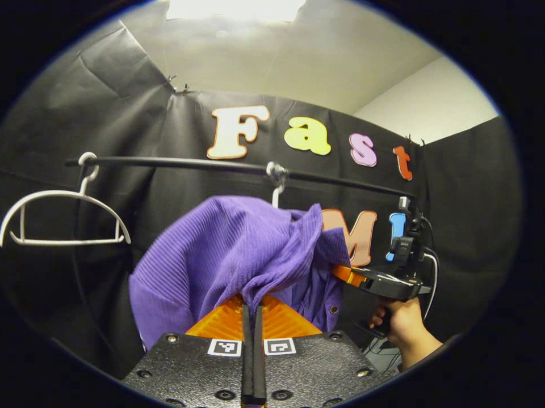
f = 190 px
What's the depth to the black clothes rail near (206,164) (inches)?
10

Tell me the distance from the viewpoint to the point at (148,188). In inches, please.
22

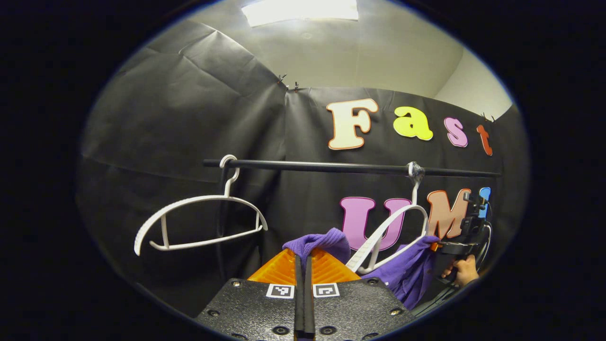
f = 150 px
What's the depth to the point at (427,199) (inches)?
19

Tell me the distance from the viewpoint to the point at (322,102). In inches, please.
30

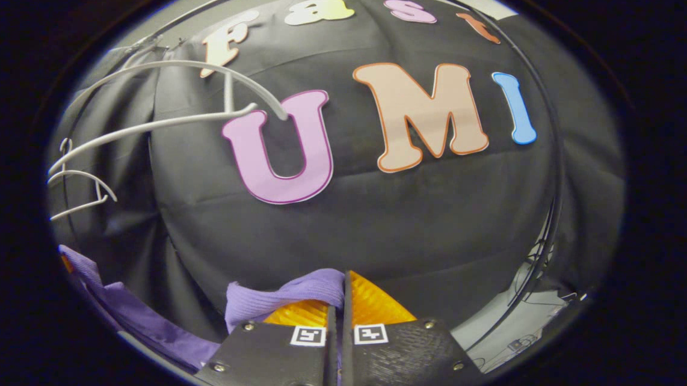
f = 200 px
What's the depth to the cloth near (289,298) (inches)?
4

Tell me the distance from the viewpoint to the point at (205,292). In inches, please.
19

